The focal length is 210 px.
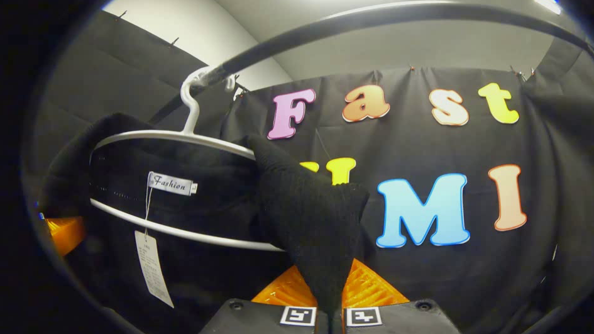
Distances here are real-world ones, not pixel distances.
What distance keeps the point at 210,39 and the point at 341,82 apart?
1767 mm

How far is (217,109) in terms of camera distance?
1.166 m

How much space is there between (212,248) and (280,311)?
12.3 cm

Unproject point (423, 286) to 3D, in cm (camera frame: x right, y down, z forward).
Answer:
(40.2, 46.7, 46.6)

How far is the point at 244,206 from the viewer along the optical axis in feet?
0.606

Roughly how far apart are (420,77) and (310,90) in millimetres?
598

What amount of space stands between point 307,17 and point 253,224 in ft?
7.835

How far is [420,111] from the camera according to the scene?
717mm

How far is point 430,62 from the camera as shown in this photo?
1.793 m

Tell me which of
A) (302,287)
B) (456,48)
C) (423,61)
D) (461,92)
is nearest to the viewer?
(302,287)

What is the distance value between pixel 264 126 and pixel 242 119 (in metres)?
0.185

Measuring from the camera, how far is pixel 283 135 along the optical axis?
3.213 feet

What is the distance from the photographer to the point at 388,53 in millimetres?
1894

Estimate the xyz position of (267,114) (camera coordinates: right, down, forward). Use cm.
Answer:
(-17.2, -33.2, 109.1)

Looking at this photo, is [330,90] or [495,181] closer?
[495,181]

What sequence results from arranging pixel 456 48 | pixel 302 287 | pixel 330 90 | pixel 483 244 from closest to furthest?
1. pixel 302 287
2. pixel 483 244
3. pixel 330 90
4. pixel 456 48

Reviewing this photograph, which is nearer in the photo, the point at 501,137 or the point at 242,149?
the point at 242,149

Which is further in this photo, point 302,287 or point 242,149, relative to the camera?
point 242,149

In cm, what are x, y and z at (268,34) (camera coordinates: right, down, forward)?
(-44.1, -181.3, 195.4)

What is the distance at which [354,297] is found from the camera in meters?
0.079

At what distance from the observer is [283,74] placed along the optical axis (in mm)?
2558

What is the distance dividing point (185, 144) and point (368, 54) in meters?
2.558

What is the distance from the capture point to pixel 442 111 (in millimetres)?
668
